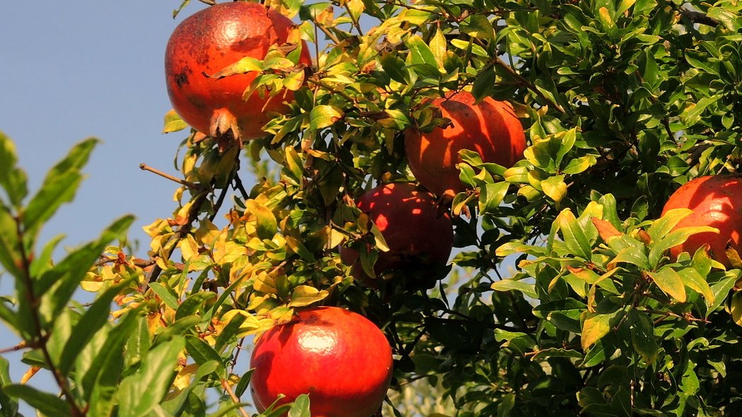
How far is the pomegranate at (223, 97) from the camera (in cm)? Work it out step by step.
Edges: (235, 1), (236, 139)
Real size: about 8.6 cm
Apparent size = sqrt((236 - 235)^2 + (139 - 1)^2) = 138 px
Focal length: about 3630 px
Distance = focal length * real size / apparent size = 3630 * 8.6 / 138 = 226.2 cm
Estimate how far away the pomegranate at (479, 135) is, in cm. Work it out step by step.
Edges: (409, 167), (515, 113)
Real size: about 7.5 cm
Apparent size = sqrt((515 - 409)^2 + (167 - 113)^2) = 119 px
Distance = focal length * real size / apparent size = 3630 * 7.5 / 119 = 228.8 cm
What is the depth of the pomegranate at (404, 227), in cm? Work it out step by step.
Edges: (341, 250), (451, 250)
Real size: about 7.1 cm
Apparent size = 451 - 341 = 110 px
Distance = focal length * real size / apparent size = 3630 * 7.1 / 110 = 234.3 cm
